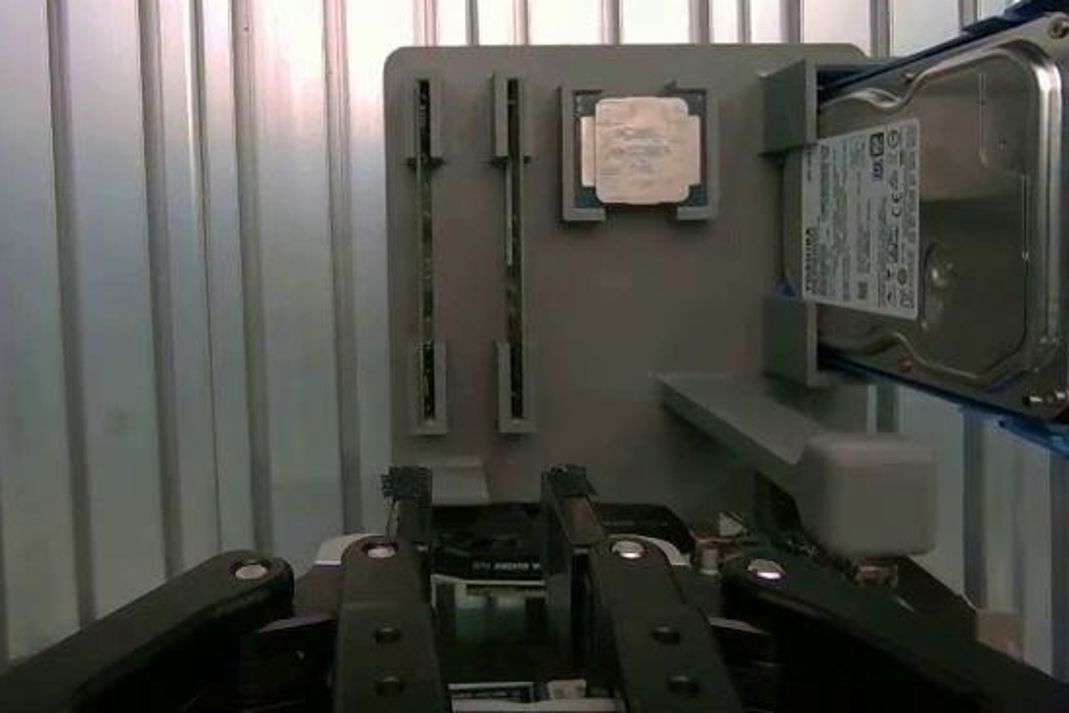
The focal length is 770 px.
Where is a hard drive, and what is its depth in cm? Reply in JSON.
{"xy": [923, 205], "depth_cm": 22.9}
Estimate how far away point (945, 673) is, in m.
0.079
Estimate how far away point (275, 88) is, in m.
0.332
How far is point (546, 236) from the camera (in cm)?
32.4
